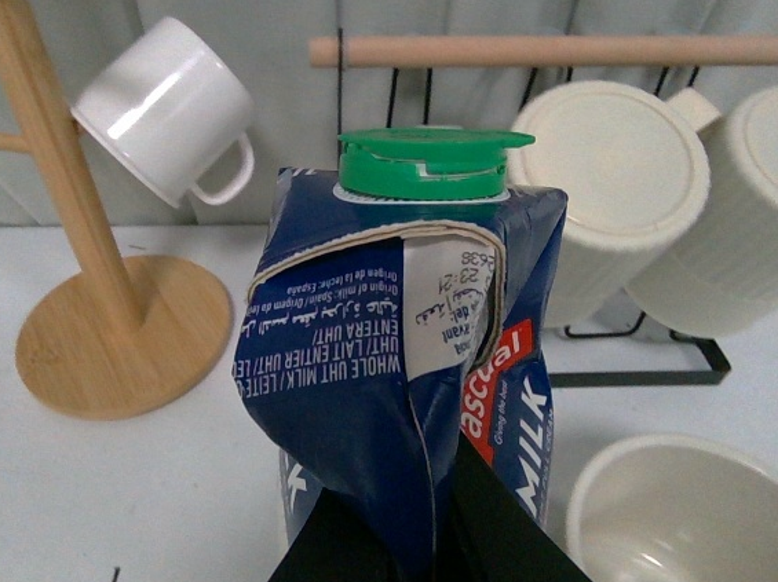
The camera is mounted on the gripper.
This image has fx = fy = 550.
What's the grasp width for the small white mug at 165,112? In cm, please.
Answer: I'd put it at 8.9 cm.
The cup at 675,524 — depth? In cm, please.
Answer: The cup at 675,524 sits about 22.7 cm away.
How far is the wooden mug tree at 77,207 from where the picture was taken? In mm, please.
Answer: 268 mm or so.
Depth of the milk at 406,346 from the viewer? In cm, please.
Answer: Close to 6.6 cm.
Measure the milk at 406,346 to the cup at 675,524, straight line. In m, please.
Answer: ~0.231 m
